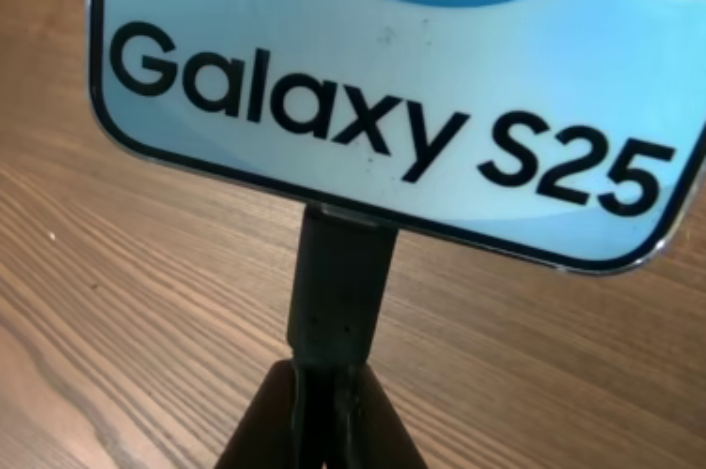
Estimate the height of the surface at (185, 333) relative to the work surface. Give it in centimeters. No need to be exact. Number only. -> 0
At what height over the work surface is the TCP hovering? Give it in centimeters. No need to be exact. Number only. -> 26
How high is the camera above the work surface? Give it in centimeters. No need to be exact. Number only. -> 35
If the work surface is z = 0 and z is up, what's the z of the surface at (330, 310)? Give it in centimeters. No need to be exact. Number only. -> 27
